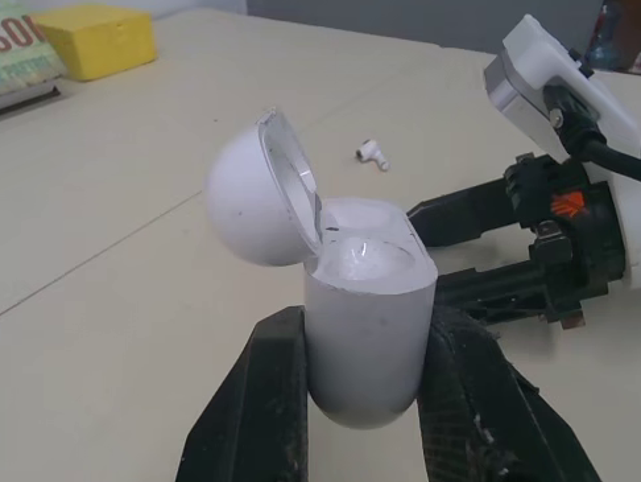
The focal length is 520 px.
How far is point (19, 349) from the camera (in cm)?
22.9
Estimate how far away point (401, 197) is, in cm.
32.8
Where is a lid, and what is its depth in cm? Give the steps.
Location: (263, 204)
Edges: (235, 139), (293, 263)
Apparent size = sqrt((293 - 235)^2 + (263 - 139)^2) = 137 px
Real size ≈ 2.0 cm
Depth = focal length * real size / apparent size = 520 * 2.0 / 137 = 7.6 cm
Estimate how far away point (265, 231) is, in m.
0.074
